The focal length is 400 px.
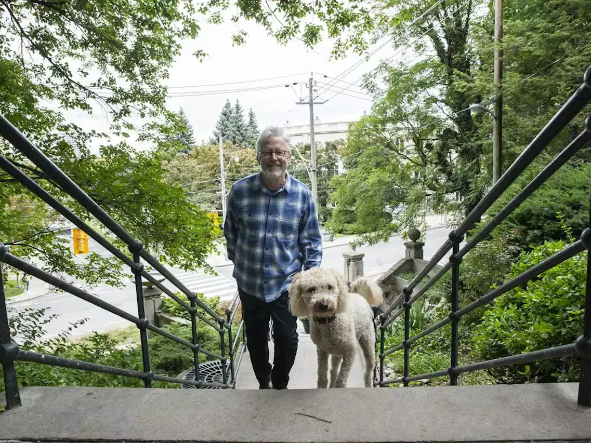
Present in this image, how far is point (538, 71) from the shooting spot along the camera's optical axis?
28.5ft

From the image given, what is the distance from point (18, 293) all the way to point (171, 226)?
15803 mm

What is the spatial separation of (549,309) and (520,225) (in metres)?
4.25

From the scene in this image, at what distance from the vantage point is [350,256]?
11964 millimetres

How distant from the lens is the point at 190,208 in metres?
4.93

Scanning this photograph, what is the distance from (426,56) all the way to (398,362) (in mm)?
10176

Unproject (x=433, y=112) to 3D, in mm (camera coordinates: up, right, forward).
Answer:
(3266, 4157, 11972)

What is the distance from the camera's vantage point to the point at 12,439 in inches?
48.4

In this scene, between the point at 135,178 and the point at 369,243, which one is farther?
the point at 369,243

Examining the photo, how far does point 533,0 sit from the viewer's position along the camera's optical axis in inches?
358

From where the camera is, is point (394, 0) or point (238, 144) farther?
point (238, 144)

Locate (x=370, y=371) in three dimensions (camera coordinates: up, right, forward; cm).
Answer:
(-131, 65, 346)

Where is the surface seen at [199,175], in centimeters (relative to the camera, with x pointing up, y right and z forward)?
(314, -663, 2715)

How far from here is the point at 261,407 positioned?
4.78 feet

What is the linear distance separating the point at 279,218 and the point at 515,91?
8400mm

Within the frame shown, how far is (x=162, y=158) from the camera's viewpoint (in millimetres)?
5251

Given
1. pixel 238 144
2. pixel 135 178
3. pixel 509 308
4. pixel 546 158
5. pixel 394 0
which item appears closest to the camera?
pixel 509 308

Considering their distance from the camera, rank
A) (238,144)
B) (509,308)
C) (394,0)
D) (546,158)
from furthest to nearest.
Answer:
(238,144), (394,0), (546,158), (509,308)

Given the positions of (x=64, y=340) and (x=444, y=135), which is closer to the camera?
(x=64, y=340)

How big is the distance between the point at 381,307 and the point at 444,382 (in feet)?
15.4

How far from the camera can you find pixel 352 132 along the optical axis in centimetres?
1258

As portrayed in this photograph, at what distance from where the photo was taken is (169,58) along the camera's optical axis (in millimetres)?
5778

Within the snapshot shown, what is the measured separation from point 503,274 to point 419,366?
2315mm
